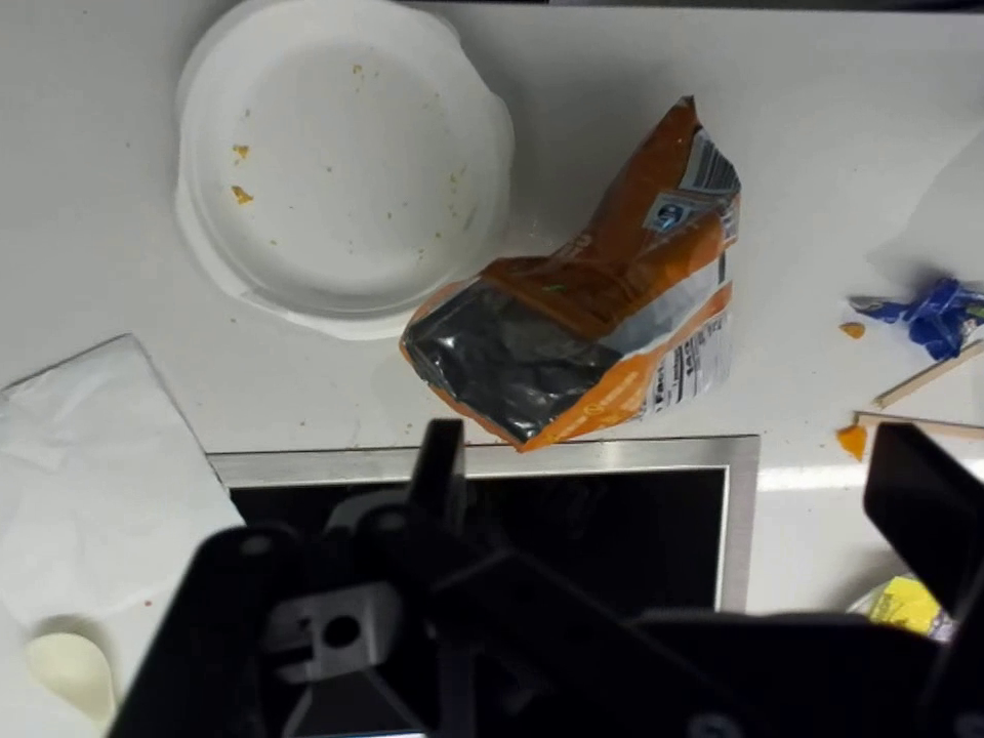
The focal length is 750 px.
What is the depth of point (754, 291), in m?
0.371
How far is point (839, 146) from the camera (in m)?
0.355
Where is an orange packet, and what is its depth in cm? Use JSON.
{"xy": [621, 288], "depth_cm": 23.9}
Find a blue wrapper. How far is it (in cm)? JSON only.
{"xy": [943, 316], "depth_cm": 37.8}
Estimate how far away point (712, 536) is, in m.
0.408
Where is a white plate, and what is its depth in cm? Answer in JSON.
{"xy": [343, 155], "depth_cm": 33.3}
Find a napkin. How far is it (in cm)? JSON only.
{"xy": [73, 491], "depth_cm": 36.2}
